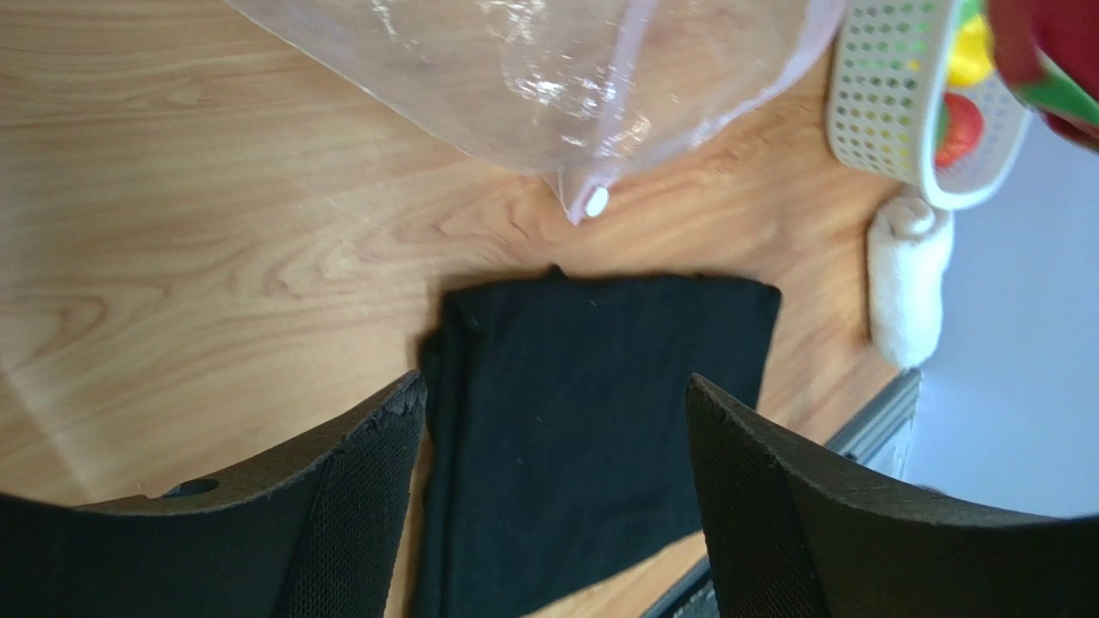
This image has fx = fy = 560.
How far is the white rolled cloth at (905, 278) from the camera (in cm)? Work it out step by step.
Real size ≈ 7.7 cm
Edges: (867, 273), (942, 284)
Size in the image = sqrt((942 - 867)^2 + (284 - 273)^2) = 76 px
Depth = focal length * real size / size in the image = 560 * 7.7 / 76 = 56.7 cm
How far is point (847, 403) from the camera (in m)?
0.650
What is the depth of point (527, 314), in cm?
28.0
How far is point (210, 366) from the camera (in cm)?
20.9
